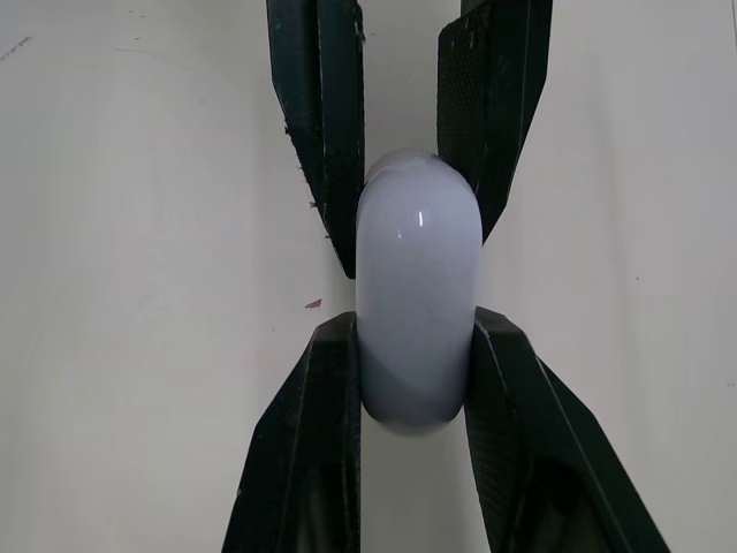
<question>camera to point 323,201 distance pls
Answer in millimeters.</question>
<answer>approximately 86 millimeters</answer>
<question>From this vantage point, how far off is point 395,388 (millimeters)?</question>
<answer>approximately 76 millimeters</answer>
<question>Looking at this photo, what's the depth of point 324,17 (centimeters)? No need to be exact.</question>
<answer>approximately 8 centimeters</answer>
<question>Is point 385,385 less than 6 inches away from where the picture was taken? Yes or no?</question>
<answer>yes</answer>
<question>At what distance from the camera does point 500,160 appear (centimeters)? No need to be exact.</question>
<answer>approximately 9 centimeters</answer>
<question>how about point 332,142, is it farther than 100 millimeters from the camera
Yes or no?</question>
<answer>no</answer>
